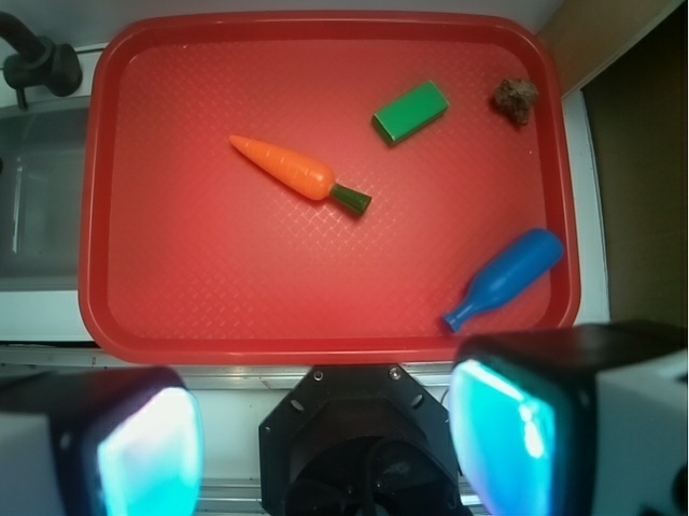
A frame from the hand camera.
Straight-line distance, the spot at pixel [186, 303] to the blue toy bottle located at [506, 277], in m?
0.257

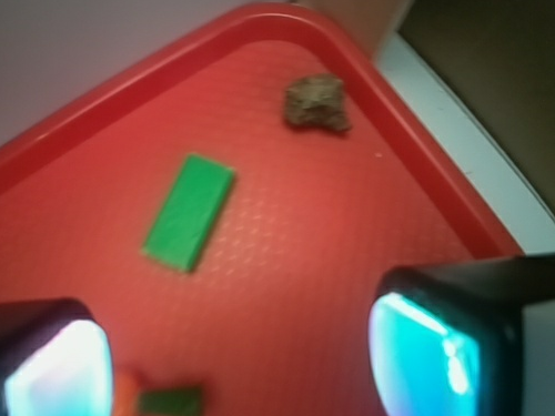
Straight-line distance, the spot at pixel [314, 42] to the rock located at [315, 104], in m?
0.056

